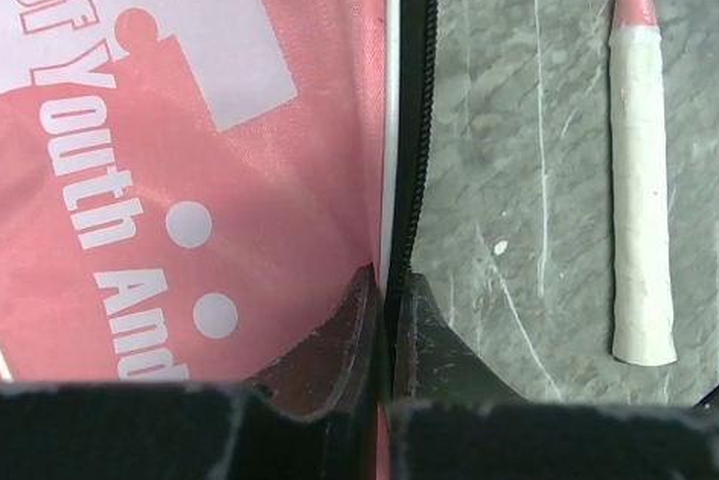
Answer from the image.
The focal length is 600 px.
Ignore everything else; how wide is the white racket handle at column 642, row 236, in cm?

2.4 cm

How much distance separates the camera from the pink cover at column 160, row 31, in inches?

7.1 in

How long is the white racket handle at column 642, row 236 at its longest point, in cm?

16.1 cm

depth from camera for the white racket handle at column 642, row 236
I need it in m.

0.284 m

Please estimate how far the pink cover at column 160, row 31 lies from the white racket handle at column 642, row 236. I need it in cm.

22.2 cm

